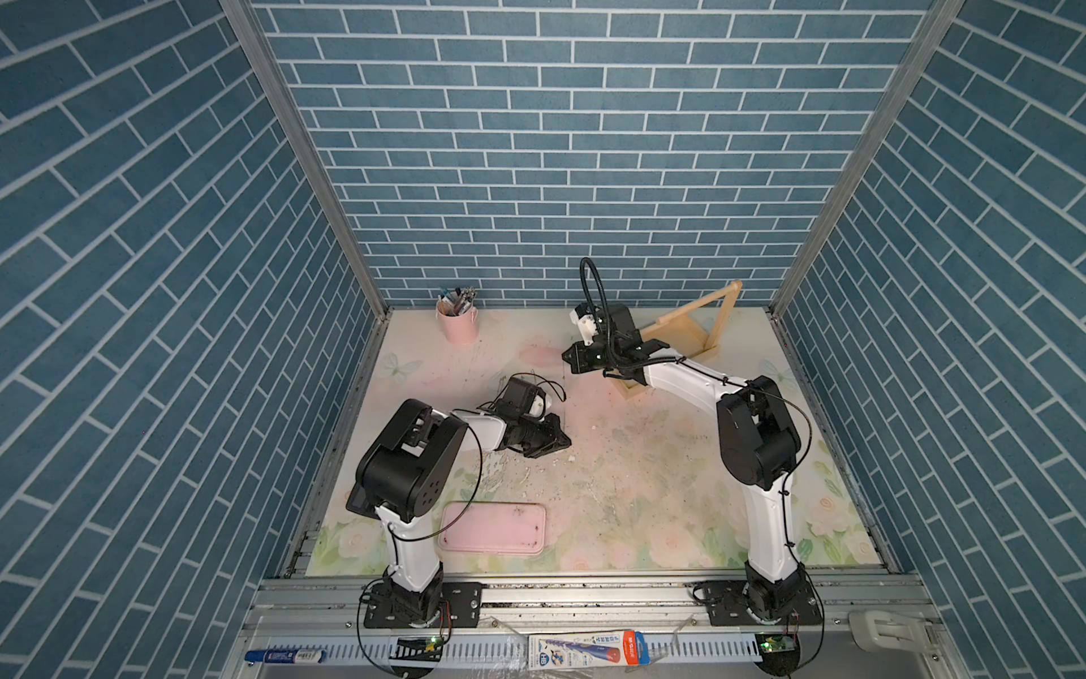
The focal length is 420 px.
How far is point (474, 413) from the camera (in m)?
0.67
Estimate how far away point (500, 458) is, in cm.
93.8
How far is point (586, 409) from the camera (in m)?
1.02
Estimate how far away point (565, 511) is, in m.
0.86
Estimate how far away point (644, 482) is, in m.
0.91
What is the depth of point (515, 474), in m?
0.92
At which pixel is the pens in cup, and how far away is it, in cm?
(460, 300), 102.3 cm
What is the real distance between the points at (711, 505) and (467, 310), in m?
0.73
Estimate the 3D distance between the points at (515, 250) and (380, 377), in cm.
48.3
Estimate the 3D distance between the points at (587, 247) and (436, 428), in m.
0.70
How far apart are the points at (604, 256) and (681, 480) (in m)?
0.60
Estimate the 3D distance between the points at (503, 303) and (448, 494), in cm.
58.7
